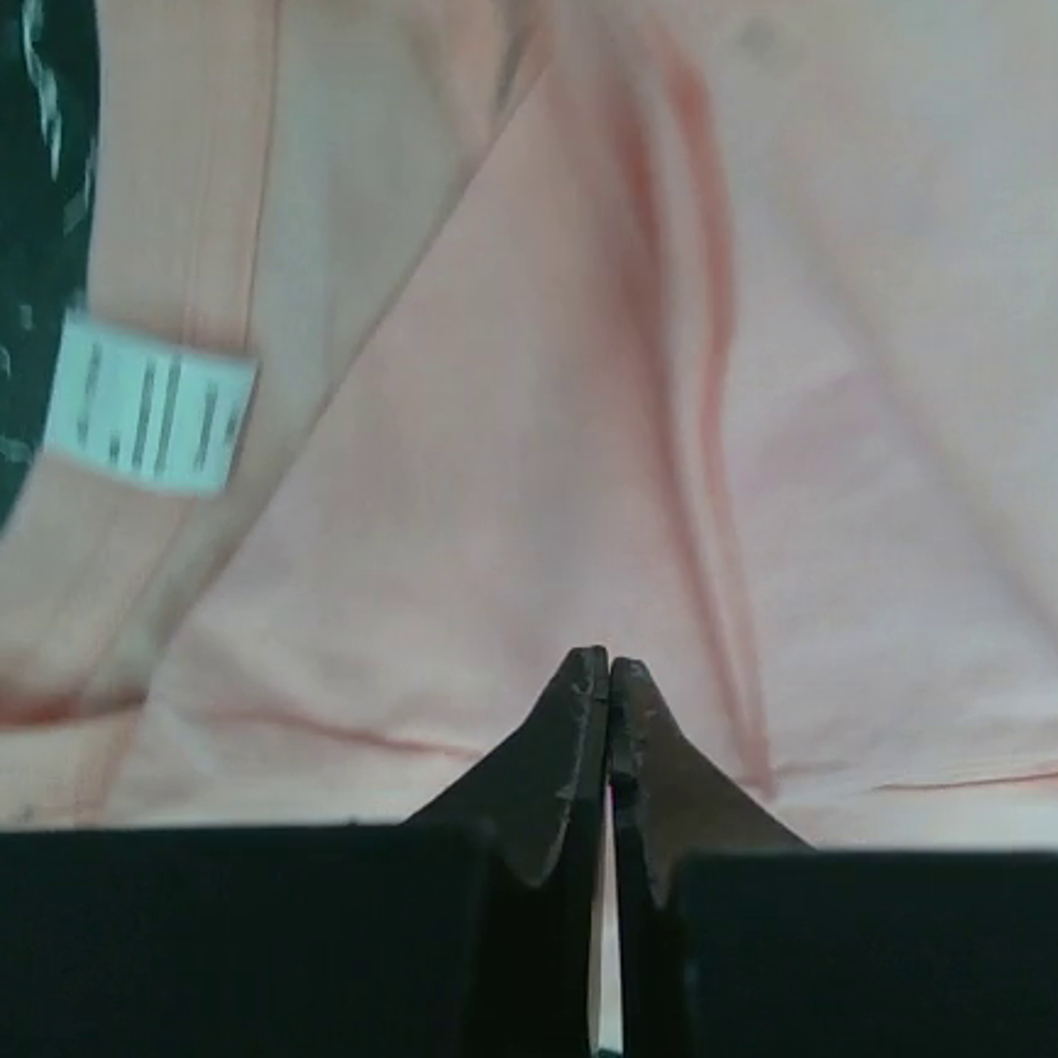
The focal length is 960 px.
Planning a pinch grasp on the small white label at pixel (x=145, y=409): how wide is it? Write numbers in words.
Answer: three centimetres
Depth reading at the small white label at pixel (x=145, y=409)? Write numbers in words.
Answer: eighteen centimetres
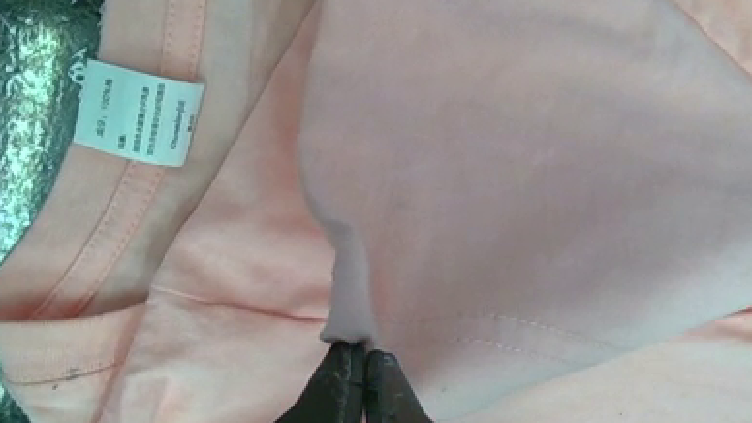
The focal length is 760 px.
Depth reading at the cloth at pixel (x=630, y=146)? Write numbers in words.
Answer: twenty-five centimetres
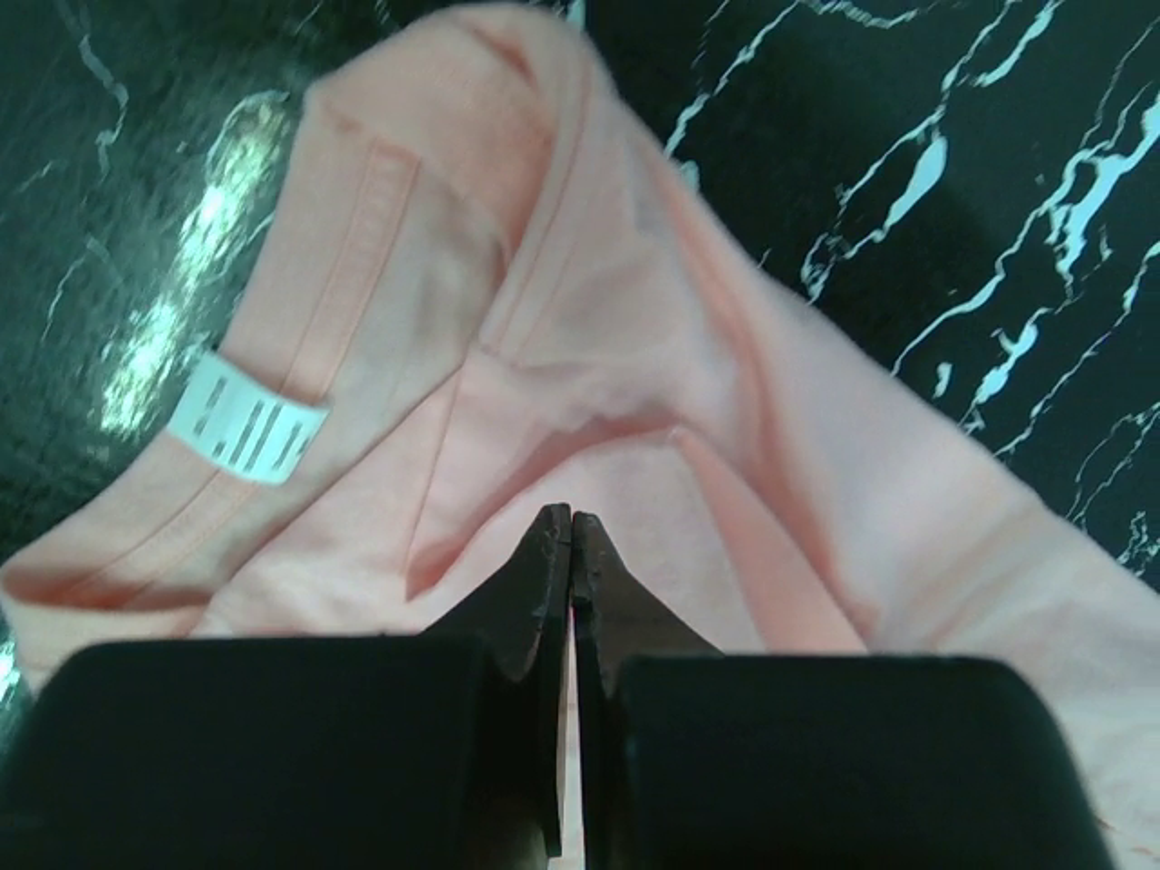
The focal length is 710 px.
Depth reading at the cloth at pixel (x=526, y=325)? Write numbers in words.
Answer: seventeen centimetres
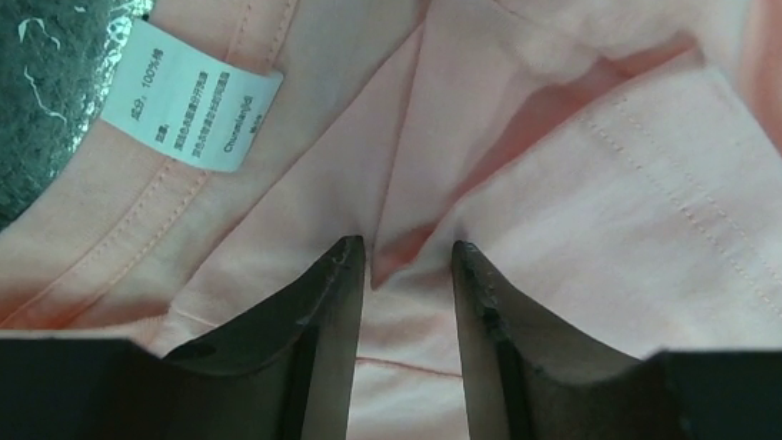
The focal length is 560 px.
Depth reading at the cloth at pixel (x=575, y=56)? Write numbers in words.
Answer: thirteen centimetres
